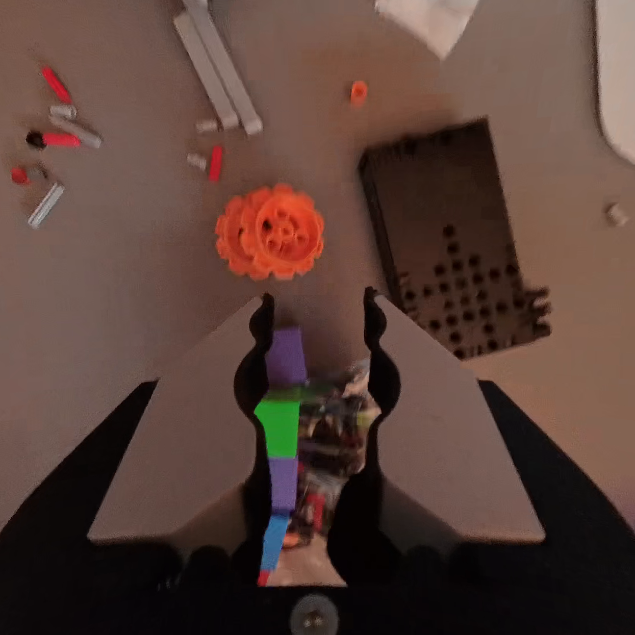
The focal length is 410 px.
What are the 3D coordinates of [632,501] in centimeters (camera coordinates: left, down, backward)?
(-17.2, 10.1, -21.8)

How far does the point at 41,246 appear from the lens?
0.205 m

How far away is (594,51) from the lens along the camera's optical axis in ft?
0.692

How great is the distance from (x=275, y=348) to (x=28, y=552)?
0.131 metres

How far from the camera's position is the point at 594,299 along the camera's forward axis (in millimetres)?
215

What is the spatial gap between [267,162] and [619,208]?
18.2cm

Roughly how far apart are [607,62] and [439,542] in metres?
0.249

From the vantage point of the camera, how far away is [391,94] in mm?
208

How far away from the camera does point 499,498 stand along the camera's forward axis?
0.067m

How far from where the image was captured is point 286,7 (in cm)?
20.5

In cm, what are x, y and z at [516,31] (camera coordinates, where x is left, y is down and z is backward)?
(-9.8, -14.0, -20.9)

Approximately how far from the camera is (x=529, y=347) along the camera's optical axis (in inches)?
8.44

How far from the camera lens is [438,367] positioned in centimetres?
9.7

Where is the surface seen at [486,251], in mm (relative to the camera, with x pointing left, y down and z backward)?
(-77, -29, -189)

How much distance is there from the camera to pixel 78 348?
20.8cm
